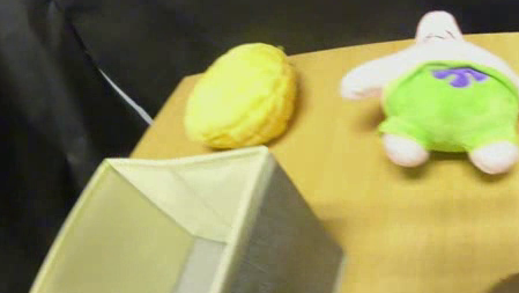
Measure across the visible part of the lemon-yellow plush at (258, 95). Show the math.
True size ≈ 13.3 cm
Edge pixels: (190, 95), (295, 95)
Size in the image = 295 - 190 = 105 px
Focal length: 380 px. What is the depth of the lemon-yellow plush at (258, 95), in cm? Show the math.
Distance = focal length × true size / size in the image = 380 × 13.3 / 105 = 48.1 cm
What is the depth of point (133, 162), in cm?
29.5
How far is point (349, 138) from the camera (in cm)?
46.4
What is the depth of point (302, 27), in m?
0.657
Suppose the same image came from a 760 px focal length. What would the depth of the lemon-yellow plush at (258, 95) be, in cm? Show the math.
Distance = focal length × true size / size in the image = 760 × 13.3 / 105 = 96.3 cm
